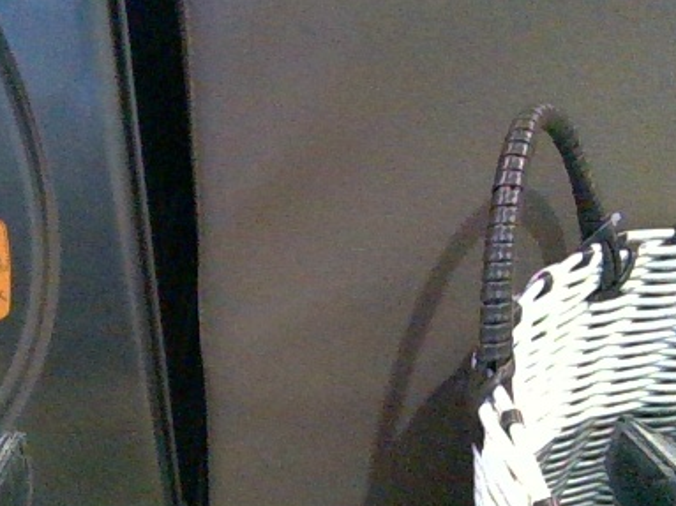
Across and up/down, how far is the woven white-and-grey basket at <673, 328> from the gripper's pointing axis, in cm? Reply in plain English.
Move the gripper 22.9 cm right and 14.6 cm down.
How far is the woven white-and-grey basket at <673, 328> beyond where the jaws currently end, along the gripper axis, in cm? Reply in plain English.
Something like 24.7 cm.
